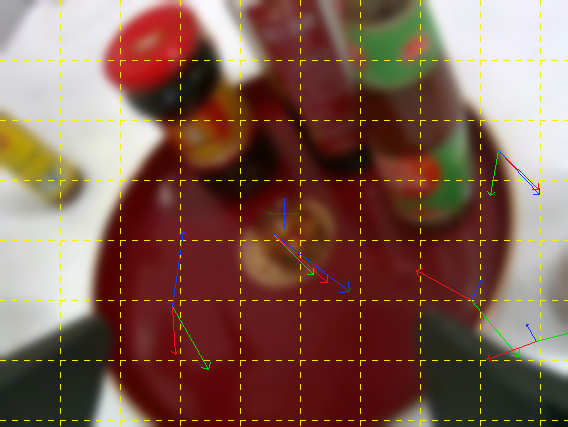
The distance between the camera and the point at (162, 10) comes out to 338 mm.
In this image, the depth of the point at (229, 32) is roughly 543 mm.
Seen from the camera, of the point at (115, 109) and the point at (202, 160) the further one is the point at (115, 109).
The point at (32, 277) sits 470 mm from the camera.
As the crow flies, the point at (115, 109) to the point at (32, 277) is 188 mm.
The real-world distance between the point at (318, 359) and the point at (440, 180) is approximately 128 mm.
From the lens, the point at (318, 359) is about 324 mm away.
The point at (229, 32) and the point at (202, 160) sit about 219 mm from each other.
